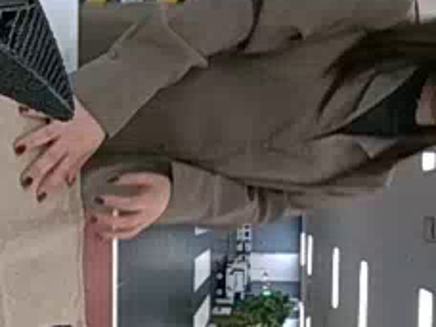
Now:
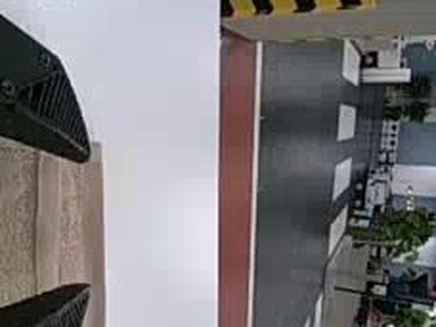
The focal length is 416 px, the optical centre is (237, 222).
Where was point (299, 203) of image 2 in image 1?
[161, 296]
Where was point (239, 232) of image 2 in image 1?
out of view
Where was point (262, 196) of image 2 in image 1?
[123, 291]
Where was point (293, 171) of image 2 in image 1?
[153, 265]
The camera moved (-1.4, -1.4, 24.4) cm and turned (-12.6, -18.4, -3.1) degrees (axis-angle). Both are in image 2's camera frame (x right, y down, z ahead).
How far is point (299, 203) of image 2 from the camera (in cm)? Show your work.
Match in image 1: (161, 296)
Lens distortion: small
With the camera's turn undone = (161, 296) rotated by (12.6, 18.4, 3.1) degrees = (295, 202)
Disparity in x = 295 − 299 = -4 px, too small to triangulate
Estimated depth ≈ 448.9 cm
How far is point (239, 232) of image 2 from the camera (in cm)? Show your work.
Match in image 1: out of view, so can't triangulate
Estimated depth ≈ 292.1 cm
